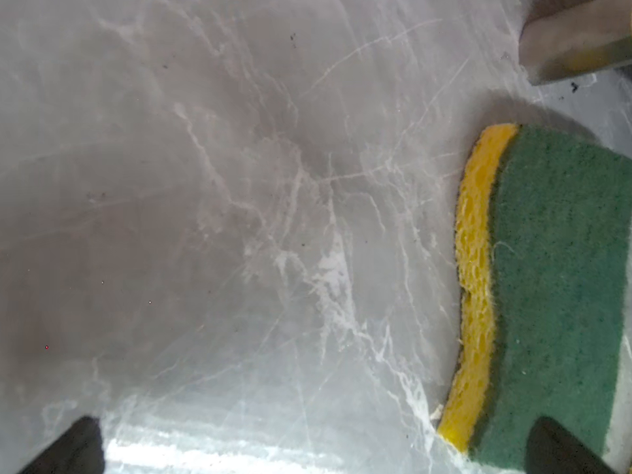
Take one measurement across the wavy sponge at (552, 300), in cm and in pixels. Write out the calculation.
True size ≈ 6.4 cm
Edge pixels: (462, 291), (622, 308)
Size in pixels = sqrt((622 - 462)^2 + (308 - 291)^2) = 161 px
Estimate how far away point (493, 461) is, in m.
0.15
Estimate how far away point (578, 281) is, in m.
0.16
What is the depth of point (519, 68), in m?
0.18
